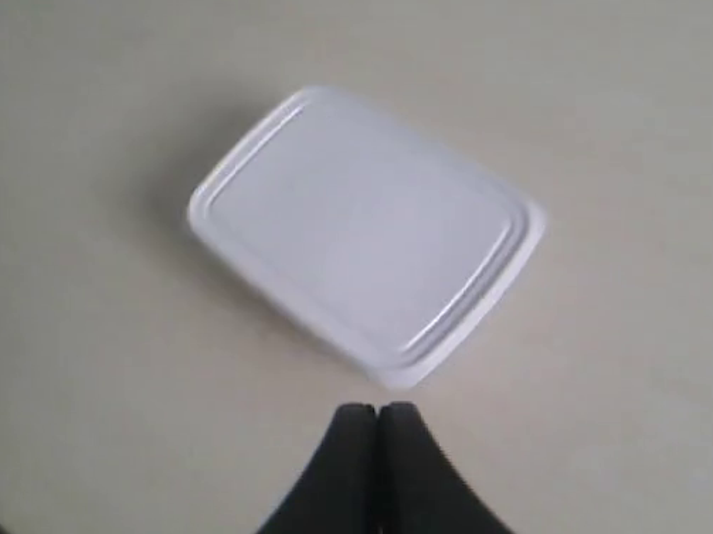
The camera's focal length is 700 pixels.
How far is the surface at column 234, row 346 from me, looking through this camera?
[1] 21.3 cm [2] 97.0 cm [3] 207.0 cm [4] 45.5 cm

[4]

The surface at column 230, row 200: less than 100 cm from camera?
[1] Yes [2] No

[1]

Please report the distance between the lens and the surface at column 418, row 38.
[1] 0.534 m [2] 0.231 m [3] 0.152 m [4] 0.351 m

[1]

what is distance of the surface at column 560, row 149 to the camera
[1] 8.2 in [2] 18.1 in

[2]

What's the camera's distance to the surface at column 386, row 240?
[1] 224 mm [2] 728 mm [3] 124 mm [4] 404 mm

[4]

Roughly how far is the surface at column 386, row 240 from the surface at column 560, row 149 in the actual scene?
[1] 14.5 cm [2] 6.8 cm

[1]

